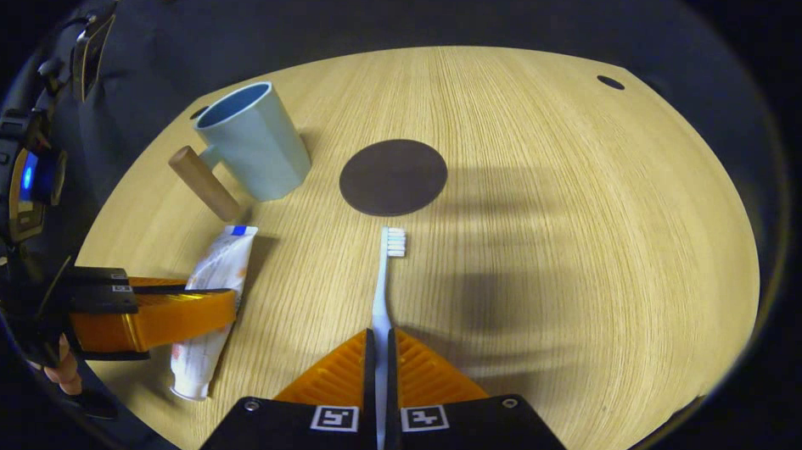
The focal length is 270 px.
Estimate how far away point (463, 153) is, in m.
0.23
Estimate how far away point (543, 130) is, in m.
0.23
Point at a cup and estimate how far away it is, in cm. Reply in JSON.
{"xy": [252, 140], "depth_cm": 17.6}
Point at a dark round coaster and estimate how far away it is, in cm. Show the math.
Location: (393, 177)
Endpoints: (339, 177), (447, 177)
Size in pixels = 447 - 339 = 108 px
Actual size ≈ 9.3 cm
Depth = focal length · actual size / size in pixels = 270 · 9.3 / 108 = 23.2 cm
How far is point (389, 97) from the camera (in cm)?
31.6
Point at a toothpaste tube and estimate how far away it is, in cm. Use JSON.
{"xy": [221, 264], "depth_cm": 16.3}
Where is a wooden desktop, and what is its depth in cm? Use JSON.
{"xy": [578, 246], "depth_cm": 15.6}
